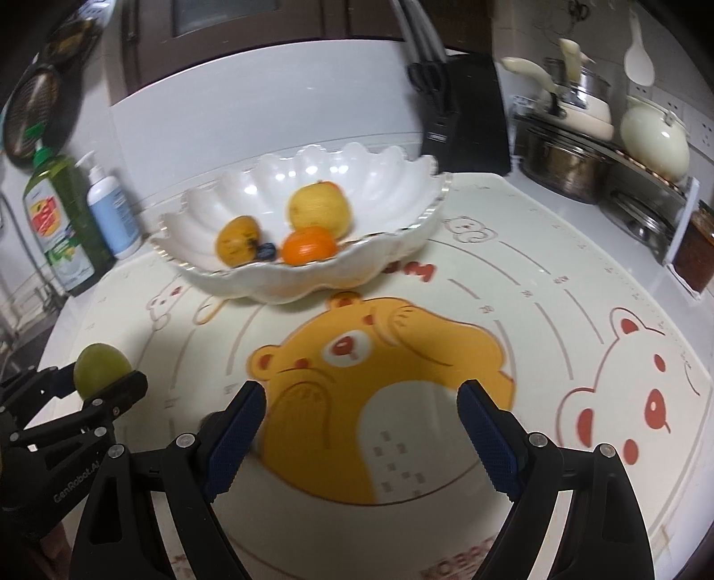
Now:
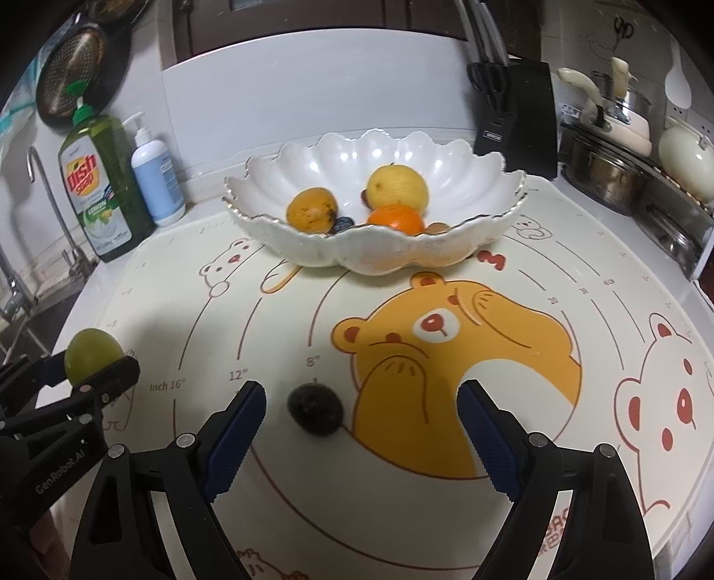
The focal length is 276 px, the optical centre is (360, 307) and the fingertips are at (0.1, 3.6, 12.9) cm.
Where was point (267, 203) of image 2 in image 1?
[202, 234]
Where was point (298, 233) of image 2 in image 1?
[203, 272]
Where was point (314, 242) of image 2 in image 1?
[215, 280]
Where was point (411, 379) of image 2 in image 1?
[315, 404]
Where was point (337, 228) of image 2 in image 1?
[261, 255]
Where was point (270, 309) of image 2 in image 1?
[200, 340]
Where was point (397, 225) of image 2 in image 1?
[304, 250]
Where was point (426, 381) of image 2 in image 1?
[331, 406]
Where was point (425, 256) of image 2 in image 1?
[329, 280]
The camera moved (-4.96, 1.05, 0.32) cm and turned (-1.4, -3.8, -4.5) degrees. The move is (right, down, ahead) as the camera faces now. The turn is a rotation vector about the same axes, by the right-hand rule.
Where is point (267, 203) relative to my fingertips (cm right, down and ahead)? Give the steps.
Same point in image 1: (202, 234)
Lens distortion: too large to triangulate
Depth by eye ≈ 26.4 cm
Right of the camera ≈ -9.8 cm
Down from the camera ≈ -10.9 cm
Offset = (right, down, depth) - fingertips = (-9.8, -10.9, 26.4) - (0.1, 3.6, 12.9) = (-9.9, -14.5, 13.5) cm
If I closed now, would that point be between the fingertips? no
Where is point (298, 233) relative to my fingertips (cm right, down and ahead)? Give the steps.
Same point in image 1: (203, 272)
Lens distortion: too large to triangulate
Depth by eye ≈ 15.1 cm
Right of the camera ≈ -3.5 cm
Down from the camera ≈ -4.2 cm
Offset = (right, down, depth) - fingertips = (-3.5, -4.2, 15.1) - (0.1, 3.6, 12.9) = (-3.6, -7.8, 2.2) cm
If I closed now, would that point be between the fingertips? no
